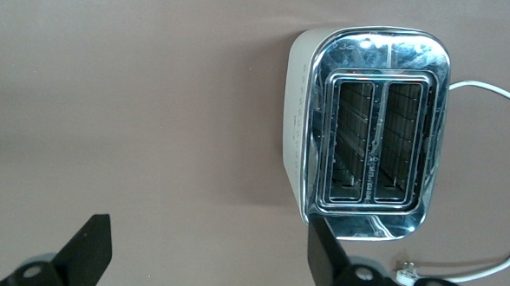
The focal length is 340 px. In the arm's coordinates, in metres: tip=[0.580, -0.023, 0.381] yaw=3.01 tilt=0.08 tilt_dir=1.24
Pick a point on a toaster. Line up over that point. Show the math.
Toaster: pixel (375, 136)
Spot straight below the gripper: (229, 93)
Gap right in the image ≈ 0.165 m
Gap up in the image ≈ -0.020 m
Image right, in the arm's axes = (cos(yaw), sin(yaw)) = (cos(3.01), sin(3.01)) = (-0.991, 0.131)
Image up, in the arm's axes = (-sin(yaw), cos(yaw)) = (-0.131, -0.991)
Move = gap right * image right + gap up * image up = 0.165 * (-0.991, 0.131) + (-0.020) * (-0.131, -0.991) = (-0.161, 0.041) m
Target = tip + move = (0.580, -0.023) + (-0.161, 0.041) = (0.419, 0.018) m
Distance to move = sqrt((-0.161)^2 + 0.041^2) = 0.166 m
Lined up before moving (within 0.02 m)? 0.166 >= 0.02, so no
